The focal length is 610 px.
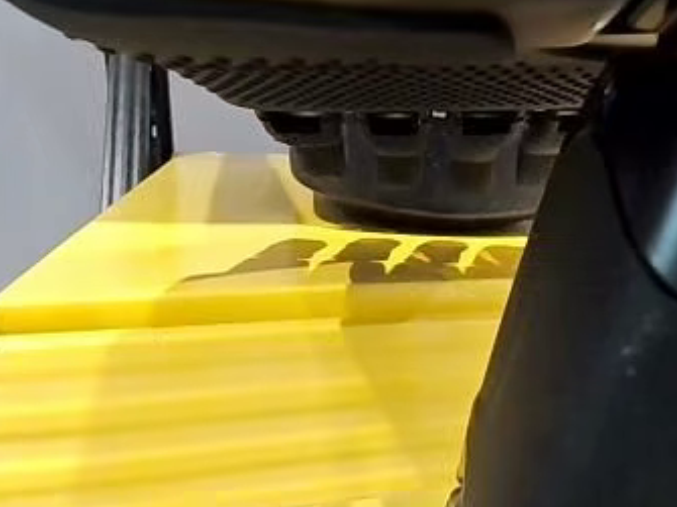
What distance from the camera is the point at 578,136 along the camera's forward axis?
2.50 inches

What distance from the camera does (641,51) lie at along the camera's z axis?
59 mm

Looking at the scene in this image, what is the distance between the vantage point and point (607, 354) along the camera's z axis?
0.059 m

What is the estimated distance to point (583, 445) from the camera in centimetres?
6.4

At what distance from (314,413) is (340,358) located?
0.043 feet

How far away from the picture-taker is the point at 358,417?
0.133m

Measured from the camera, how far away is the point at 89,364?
0.133 meters

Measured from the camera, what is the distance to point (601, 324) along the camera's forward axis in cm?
5.9

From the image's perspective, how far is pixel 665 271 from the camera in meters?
0.053

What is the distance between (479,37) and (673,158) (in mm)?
22

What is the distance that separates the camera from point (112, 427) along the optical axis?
13.7 cm

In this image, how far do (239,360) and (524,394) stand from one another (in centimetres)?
7.4

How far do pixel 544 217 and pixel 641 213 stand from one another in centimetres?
1.4

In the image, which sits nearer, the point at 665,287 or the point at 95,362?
the point at 665,287

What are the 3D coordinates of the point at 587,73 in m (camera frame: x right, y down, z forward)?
(0.029, -0.021, 0.069)

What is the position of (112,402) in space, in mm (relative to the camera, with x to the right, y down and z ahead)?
(-45, 30, 135)

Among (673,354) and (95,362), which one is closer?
(673,354)

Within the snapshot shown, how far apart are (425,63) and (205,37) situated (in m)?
0.023

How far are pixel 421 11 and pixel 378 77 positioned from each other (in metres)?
0.020

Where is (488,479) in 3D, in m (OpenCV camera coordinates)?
(0.019, 0.029, 0.078)
